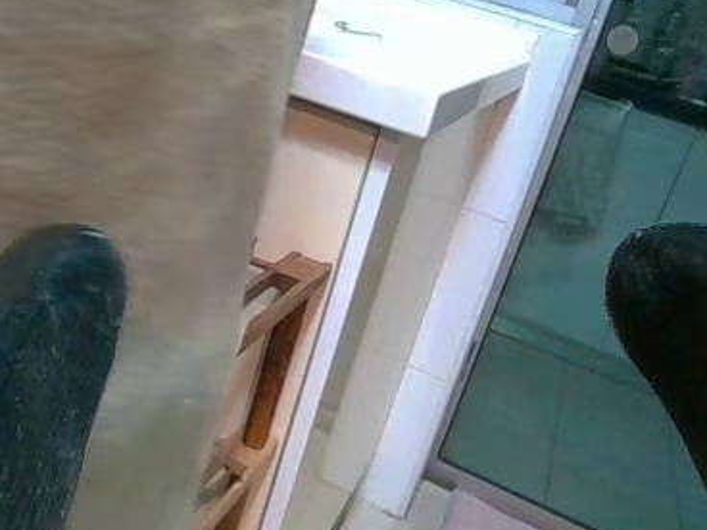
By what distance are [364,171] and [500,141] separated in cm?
51.1

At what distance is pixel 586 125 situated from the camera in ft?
3.95

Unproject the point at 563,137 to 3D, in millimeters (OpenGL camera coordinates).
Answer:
(328, 201, -1218)

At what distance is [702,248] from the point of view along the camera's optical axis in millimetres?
88

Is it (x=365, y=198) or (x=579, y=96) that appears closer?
(x=365, y=198)

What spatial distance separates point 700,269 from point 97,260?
6.8cm

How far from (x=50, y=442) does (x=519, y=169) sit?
42.00 inches

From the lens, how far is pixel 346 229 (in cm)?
64.9

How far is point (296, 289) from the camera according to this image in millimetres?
605

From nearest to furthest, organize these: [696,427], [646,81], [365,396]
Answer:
[696,427]
[365,396]
[646,81]

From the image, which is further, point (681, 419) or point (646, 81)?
point (646, 81)

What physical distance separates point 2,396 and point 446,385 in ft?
3.85

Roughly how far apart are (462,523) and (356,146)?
899 millimetres

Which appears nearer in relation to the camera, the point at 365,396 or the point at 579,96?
the point at 365,396

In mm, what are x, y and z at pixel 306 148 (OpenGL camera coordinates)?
(-39, 96, -635)

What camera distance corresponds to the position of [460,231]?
1135 millimetres

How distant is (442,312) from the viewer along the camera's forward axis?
1176mm

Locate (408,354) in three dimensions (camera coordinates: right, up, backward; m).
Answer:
(0.079, -0.131, -1.171)

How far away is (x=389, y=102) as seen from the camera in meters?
0.59

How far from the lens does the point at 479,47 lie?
986mm

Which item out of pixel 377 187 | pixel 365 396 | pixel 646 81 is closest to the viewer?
pixel 377 187

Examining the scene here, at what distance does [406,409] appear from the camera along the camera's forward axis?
1.23m

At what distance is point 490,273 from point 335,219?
1.795 feet
